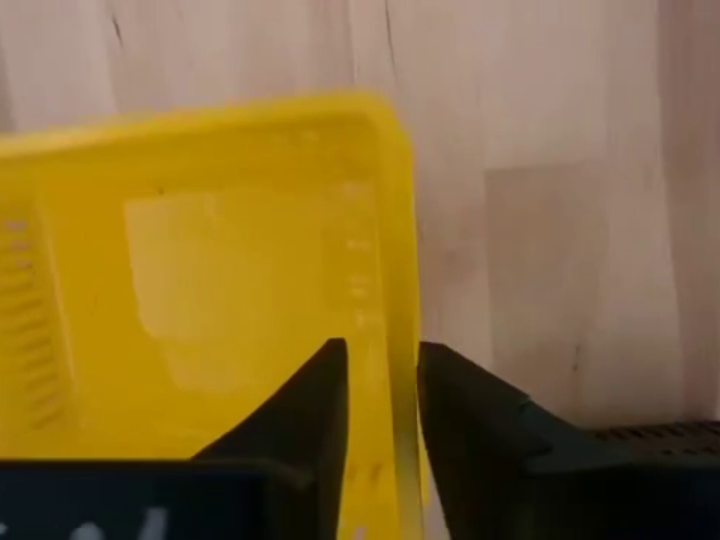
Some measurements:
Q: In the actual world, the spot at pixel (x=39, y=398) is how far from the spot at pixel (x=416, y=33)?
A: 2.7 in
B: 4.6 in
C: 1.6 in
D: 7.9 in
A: D
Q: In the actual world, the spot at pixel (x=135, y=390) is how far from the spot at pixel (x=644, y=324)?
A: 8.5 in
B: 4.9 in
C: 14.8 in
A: A
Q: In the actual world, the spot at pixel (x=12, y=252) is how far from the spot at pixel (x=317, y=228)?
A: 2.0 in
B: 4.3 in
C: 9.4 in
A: B
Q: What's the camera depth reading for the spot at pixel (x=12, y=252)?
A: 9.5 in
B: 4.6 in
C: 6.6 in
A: C
